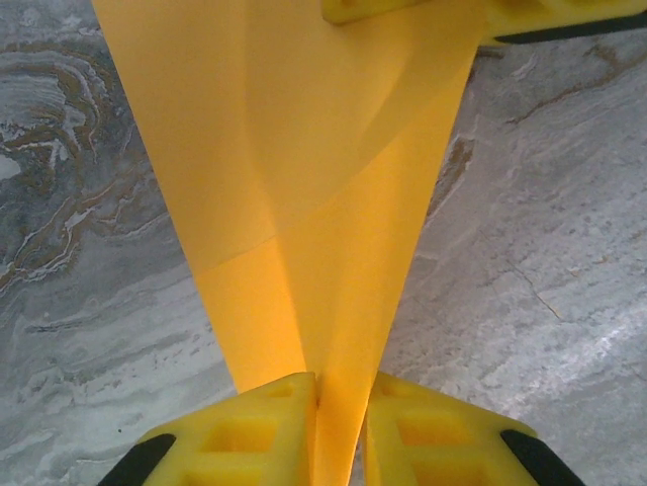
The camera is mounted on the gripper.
What's the camera's distance to the point at (509, 42)? Answer in a sentence.
From the lens, the point at (509, 42) is about 8.1 cm away.
From the camera, how far is the point at (345, 102)? Answer in a sentence.
The camera sees the point at (345, 102) at a depth of 11.0 cm.
Estimate depth: the point at (623, 365). Answer in a sentence.
In camera coordinates, the point at (623, 365) has a depth of 10.4 cm.
Say the depth of the point at (219, 70). Answer in a sentence.
The image puts the point at (219, 70) at a depth of 11.8 cm.
I want to know how far the point at (81, 323) is from the camera. Answer in a sentence.
The z-distance from the camera to the point at (81, 323) is 12.5 cm.
Give an estimate of the distance between the point at (219, 70) and the point at (214, 109). Answer in a sentence.
Measured in 3D, the distance from the point at (219, 70) to the point at (214, 109) is 1.2 cm.
Say the depth of the point at (214, 109). Answer in a sentence.
The point at (214, 109) lies at roughly 11.8 cm from the camera.
